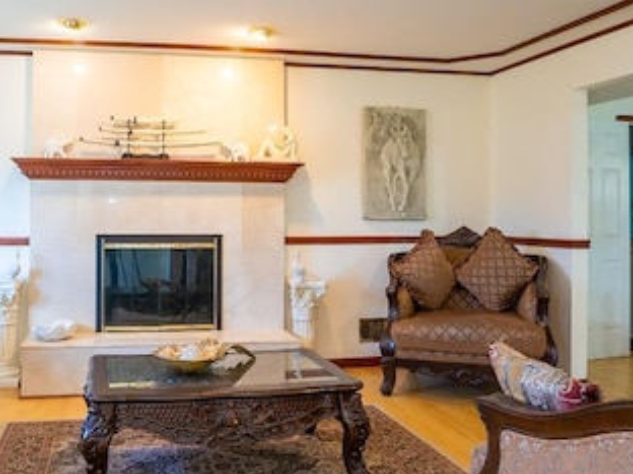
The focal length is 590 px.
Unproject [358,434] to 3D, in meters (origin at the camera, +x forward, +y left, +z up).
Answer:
(2.66, -0.16, -0.84)

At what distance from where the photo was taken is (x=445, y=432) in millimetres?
3485

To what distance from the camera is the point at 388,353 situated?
4092mm

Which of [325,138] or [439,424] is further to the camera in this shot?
[325,138]

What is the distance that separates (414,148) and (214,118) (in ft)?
5.43

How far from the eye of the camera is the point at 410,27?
3.94 m

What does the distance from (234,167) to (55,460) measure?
2.26m

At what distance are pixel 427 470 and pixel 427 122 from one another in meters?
2.89

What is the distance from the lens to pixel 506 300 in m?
4.34

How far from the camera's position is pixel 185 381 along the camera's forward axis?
258 cm

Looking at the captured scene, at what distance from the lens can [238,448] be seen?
119 inches

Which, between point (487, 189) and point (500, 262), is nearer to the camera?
point (500, 262)

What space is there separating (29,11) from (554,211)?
12.4ft

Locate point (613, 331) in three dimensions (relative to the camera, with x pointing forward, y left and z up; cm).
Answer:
(555, -242, -77)

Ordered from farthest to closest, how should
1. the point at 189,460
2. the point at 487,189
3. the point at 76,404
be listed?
the point at 487,189 → the point at 76,404 → the point at 189,460

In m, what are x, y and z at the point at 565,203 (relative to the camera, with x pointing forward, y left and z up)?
(4.43, -1.65, 0.25)

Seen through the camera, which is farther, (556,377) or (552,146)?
(552,146)

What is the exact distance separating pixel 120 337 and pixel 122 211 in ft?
2.92

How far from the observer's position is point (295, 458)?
2939mm

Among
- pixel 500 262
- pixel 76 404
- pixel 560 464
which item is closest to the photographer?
pixel 560 464

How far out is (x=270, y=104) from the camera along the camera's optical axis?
4.46 m

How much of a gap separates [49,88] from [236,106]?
4.50 feet

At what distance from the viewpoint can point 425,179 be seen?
16.3 ft
